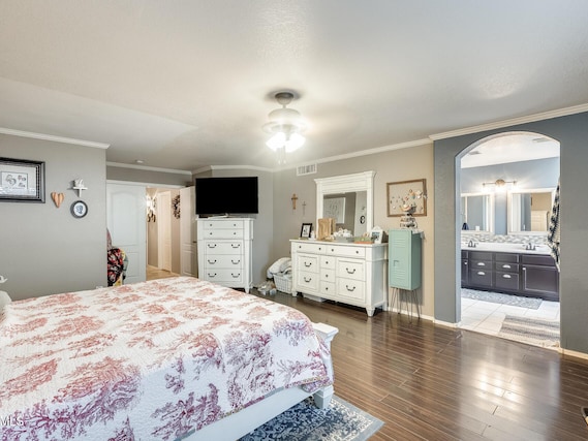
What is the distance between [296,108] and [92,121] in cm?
215

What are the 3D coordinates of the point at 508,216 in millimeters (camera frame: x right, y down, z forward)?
(3879, -75, 5584)

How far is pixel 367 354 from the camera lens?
2.90 m

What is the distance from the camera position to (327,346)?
210 cm

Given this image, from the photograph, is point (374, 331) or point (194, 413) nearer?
point (194, 413)

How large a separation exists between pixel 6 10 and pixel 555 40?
2.99 meters

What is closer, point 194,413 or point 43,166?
point 194,413

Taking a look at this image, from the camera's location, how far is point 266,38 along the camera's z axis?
1.72m

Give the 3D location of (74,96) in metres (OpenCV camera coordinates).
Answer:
(-1.86, -1.05, 2.45)

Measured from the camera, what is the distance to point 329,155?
16.1 feet

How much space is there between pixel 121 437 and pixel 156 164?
5.04 m

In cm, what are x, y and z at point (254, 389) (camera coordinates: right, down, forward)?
(-21, 90, 158)

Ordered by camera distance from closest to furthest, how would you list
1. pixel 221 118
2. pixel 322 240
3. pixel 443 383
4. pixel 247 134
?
pixel 443 383 < pixel 221 118 < pixel 247 134 < pixel 322 240

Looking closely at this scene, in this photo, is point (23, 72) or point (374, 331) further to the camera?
point (374, 331)

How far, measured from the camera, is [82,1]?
1.39m

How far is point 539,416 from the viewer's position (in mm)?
2022

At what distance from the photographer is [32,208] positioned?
346 centimetres

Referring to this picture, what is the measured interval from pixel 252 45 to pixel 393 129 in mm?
2221

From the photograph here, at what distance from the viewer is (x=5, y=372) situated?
3.81 ft

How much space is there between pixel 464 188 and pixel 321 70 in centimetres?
506

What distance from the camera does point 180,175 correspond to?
6.17m

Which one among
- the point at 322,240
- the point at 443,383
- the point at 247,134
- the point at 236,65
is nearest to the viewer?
the point at 236,65

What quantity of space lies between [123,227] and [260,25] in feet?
16.2
